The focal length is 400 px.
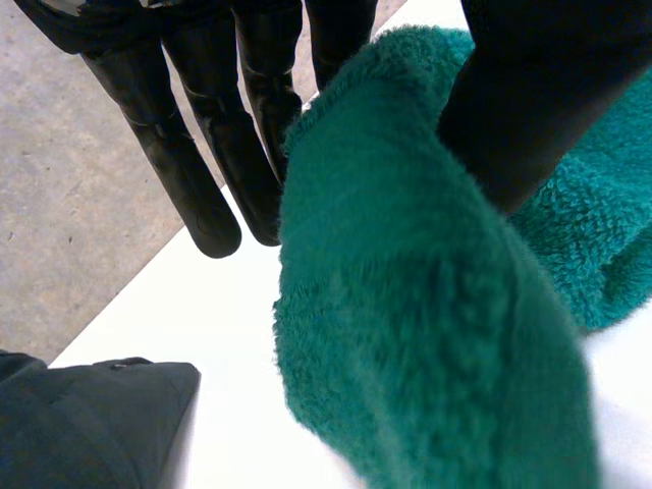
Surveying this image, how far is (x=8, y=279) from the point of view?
20.41 inches

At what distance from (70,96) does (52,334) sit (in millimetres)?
327

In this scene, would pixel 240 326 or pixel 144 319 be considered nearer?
pixel 240 326

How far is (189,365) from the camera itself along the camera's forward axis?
292 mm

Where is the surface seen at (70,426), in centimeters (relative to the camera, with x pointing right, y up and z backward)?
(-11.9, -8.3, -18.5)

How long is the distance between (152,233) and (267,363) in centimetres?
42.8

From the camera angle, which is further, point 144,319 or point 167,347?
point 144,319

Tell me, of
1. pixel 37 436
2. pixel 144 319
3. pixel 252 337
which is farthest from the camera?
pixel 144 319

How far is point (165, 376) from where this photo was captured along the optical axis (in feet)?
0.857

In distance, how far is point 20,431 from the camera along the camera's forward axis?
17.3cm

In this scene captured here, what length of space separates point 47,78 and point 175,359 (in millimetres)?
426

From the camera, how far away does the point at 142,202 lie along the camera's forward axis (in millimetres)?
595

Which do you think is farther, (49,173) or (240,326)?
(49,173)

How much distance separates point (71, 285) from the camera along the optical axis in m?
0.559

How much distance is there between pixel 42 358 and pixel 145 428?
1.487 feet

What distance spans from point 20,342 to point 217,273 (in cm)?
34.1

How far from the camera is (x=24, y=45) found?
1.621ft

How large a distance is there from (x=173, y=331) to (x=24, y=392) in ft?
0.611

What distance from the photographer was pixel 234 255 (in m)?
0.417

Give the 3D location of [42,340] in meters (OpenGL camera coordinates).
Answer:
(-0.394, -0.129, -0.549)

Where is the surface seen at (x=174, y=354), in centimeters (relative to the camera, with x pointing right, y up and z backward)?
(-13.1, -9.1, -34.3)

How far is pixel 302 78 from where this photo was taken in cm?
71.0

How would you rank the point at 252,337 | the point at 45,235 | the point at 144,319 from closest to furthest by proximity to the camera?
1. the point at 252,337
2. the point at 144,319
3. the point at 45,235
